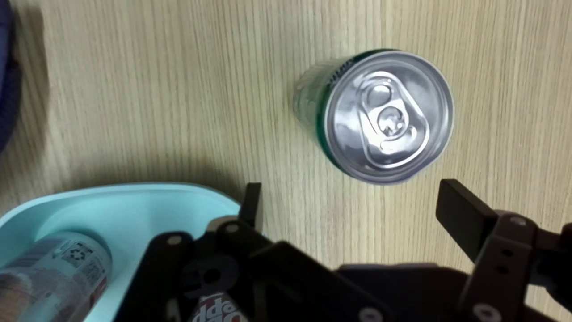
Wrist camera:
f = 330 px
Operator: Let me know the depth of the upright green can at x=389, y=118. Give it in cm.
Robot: 13.5 cm
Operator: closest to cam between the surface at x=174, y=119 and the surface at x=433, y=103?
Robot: The surface at x=433, y=103
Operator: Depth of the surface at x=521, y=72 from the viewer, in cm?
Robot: 25.3 cm
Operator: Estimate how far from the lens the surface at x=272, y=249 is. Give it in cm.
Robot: 9.7 cm
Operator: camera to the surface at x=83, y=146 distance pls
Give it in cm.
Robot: 22.9 cm
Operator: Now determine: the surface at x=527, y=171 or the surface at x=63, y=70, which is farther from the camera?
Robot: The surface at x=527, y=171
